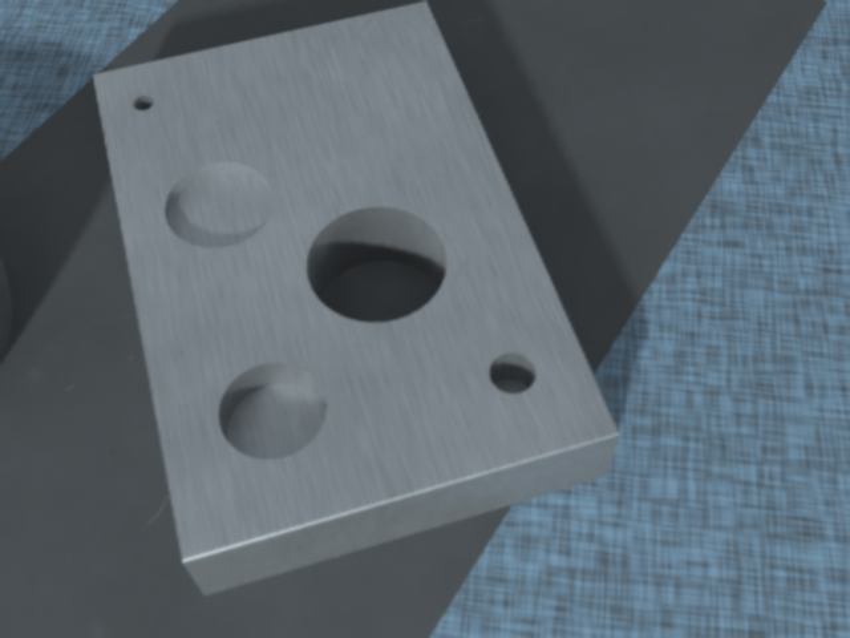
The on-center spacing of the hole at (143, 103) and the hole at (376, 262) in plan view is 10.0 centimeters.
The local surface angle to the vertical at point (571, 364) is 90 deg.
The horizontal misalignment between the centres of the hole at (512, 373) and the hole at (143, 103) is 15.3 centimeters.
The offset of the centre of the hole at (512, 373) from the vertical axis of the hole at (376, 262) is 5.3 centimeters.
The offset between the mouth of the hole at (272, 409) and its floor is 1.2 centimeters.
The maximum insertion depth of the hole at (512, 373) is 1.5 centimeters.
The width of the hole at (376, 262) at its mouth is 4.1 centimeters.
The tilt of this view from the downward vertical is 32 deg.
